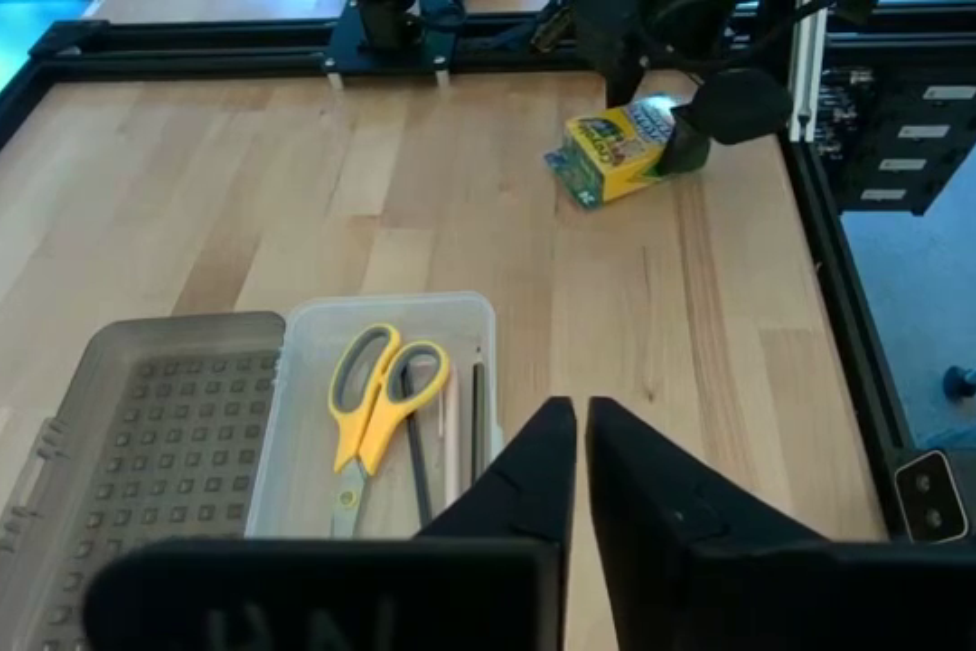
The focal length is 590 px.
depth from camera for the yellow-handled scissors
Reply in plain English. The z-distance from the camera to the yellow-handled scissors is 353 millimetres.
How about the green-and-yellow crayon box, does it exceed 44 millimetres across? yep
